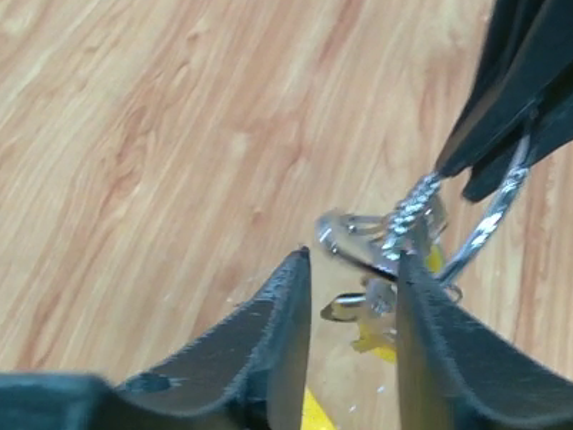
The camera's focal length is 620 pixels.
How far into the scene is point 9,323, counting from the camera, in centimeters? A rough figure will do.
42 cm
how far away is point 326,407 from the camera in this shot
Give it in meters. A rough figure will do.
0.38 m
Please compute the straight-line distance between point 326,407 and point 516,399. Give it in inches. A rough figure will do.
13 in
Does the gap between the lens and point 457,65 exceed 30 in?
no
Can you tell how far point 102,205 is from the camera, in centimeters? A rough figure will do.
46 cm
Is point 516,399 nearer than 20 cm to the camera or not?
yes
